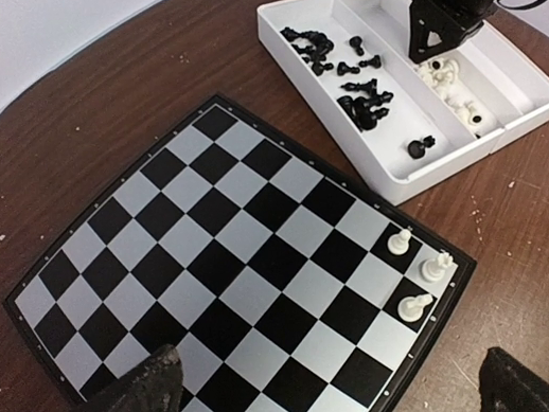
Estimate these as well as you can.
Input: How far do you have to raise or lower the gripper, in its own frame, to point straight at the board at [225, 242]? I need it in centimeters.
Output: 5.4 centimeters down
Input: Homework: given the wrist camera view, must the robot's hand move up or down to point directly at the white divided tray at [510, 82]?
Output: Up
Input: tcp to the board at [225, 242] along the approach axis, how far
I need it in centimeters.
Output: 15.0 centimeters
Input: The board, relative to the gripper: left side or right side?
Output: Left
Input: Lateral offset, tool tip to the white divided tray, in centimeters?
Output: 22.9 centimeters to the right
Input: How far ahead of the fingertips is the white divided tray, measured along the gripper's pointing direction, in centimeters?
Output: 36.5 centimeters
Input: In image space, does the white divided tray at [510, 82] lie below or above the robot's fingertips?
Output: Above
